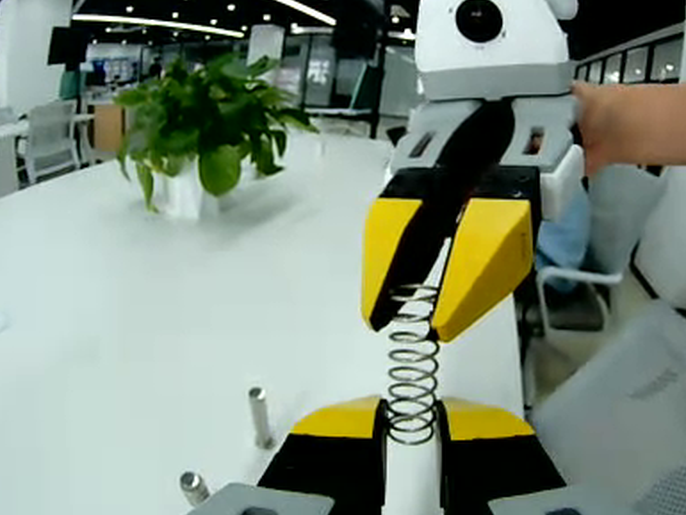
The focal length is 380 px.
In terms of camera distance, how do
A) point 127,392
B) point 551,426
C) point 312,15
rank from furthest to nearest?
point 312,15, point 127,392, point 551,426

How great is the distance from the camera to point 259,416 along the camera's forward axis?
248mm

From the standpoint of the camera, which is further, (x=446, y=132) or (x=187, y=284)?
(x=187, y=284)

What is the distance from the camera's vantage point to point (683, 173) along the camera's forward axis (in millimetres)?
1758

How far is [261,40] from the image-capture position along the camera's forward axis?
5.416 meters

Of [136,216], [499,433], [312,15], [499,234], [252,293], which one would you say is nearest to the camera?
[499,433]

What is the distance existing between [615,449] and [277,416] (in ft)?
0.876

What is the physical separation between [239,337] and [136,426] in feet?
0.506

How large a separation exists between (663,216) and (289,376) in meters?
3.003

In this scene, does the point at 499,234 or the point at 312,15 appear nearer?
the point at 499,234

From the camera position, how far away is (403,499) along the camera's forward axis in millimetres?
229

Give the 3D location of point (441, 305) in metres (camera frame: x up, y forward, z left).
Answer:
(-0.013, 0.098, -0.026)

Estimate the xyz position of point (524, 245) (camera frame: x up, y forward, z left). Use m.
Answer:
(0.003, 0.104, -0.054)

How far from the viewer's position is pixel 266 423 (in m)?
0.256

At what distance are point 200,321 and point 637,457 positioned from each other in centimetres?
42.8

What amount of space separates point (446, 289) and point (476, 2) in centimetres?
12.7

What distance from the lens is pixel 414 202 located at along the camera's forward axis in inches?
5.07

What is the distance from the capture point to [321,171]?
1056 mm

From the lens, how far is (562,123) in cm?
12.9

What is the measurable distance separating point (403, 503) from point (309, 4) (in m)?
6.516

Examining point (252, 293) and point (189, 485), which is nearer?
point (189, 485)

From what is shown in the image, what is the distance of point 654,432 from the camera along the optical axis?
0.545 feet

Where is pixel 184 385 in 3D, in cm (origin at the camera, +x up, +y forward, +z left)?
(-11.8, 31.3, 14.9)
